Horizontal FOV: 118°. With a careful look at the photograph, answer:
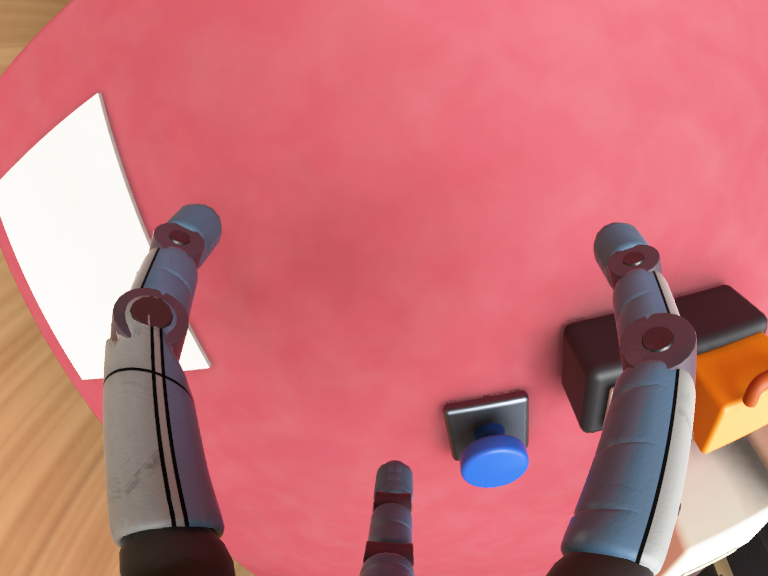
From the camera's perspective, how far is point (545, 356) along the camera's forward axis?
254 millimetres

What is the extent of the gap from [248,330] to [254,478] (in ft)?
0.673

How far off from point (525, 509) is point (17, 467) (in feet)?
2.098

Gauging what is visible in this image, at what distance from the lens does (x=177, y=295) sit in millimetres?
79

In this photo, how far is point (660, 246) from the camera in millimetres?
208

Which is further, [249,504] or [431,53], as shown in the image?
[249,504]

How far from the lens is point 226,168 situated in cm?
20.9

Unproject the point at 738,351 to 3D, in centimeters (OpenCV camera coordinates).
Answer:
(22.7, 4.1, 16.1)

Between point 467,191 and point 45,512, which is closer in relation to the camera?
point 467,191

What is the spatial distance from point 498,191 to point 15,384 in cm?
59.1

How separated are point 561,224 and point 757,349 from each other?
16.5 cm

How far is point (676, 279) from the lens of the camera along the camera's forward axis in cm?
21.7

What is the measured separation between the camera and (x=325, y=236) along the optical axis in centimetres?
22.5

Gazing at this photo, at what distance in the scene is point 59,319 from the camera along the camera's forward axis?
276mm

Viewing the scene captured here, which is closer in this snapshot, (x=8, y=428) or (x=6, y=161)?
(x=6, y=161)

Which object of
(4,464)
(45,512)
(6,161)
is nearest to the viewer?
(6,161)

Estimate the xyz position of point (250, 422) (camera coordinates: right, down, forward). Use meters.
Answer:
(-0.121, 0.122, 0.311)

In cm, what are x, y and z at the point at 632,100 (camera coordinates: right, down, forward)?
(14.8, -11.2, 16.9)

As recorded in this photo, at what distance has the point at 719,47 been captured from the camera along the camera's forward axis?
13.8 cm

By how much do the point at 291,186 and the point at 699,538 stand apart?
1.463 ft

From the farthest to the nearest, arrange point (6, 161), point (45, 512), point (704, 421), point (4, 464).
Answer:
point (45, 512) → point (4, 464) → point (6, 161) → point (704, 421)

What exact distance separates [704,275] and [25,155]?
22.10 inches

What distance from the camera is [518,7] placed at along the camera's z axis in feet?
0.506
